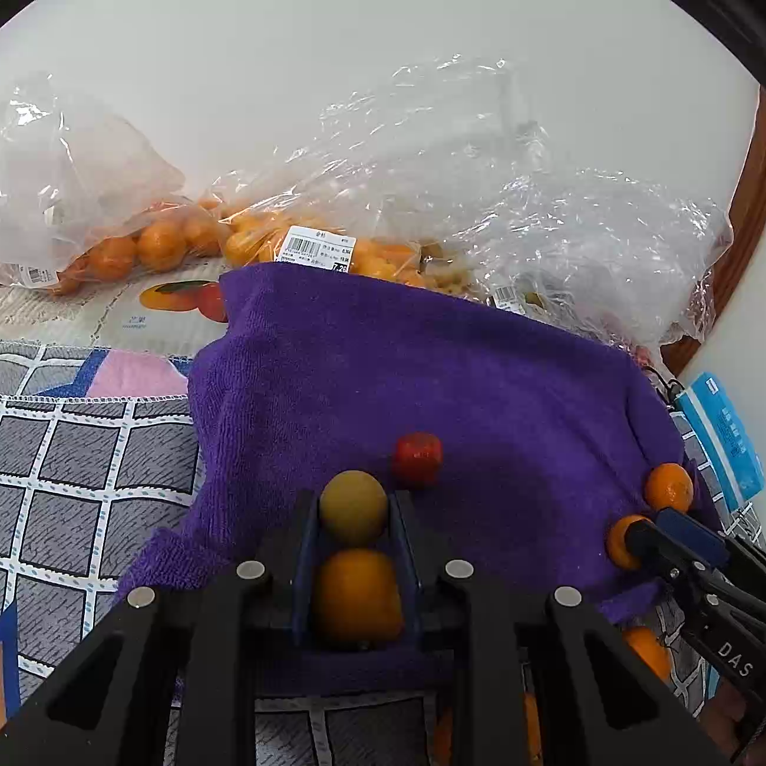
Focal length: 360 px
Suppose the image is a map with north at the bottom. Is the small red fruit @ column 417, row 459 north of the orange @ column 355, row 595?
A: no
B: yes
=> A
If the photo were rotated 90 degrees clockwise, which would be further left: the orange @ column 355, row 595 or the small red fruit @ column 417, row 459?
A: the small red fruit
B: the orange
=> B
